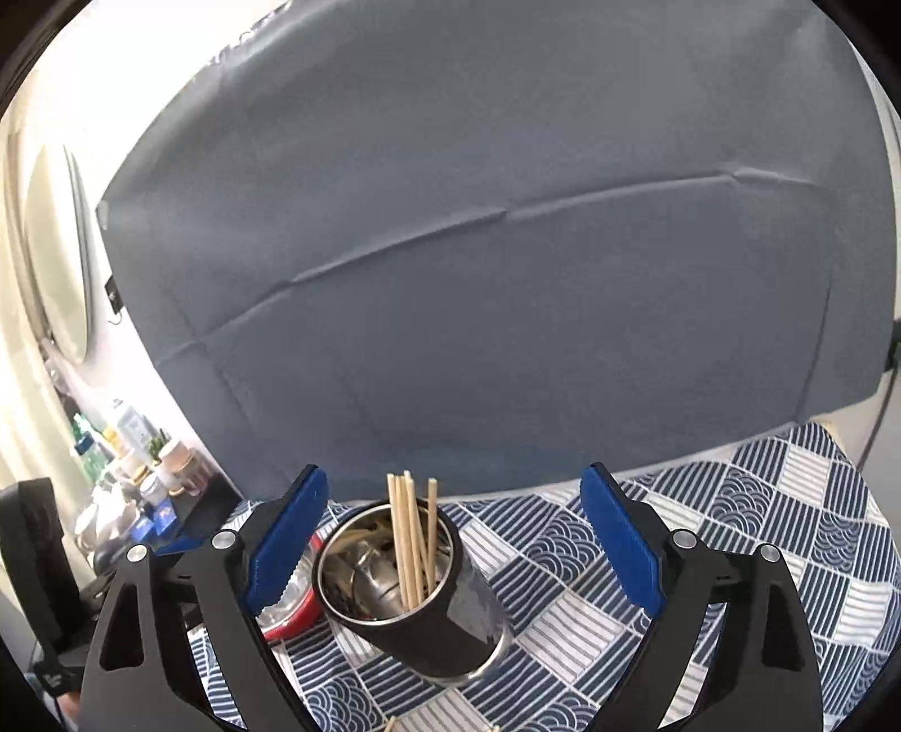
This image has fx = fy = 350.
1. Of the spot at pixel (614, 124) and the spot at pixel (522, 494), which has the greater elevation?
spot at pixel (614, 124)
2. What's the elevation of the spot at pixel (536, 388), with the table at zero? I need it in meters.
0.151
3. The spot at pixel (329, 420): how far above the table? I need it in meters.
0.154
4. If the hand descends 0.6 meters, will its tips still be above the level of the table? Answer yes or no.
No
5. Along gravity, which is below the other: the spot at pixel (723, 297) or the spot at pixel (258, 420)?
spot at pixel (258, 420)
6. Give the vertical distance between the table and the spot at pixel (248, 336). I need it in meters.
0.285
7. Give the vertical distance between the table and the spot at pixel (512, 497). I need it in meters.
0.000
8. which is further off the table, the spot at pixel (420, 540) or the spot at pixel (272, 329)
spot at pixel (272, 329)
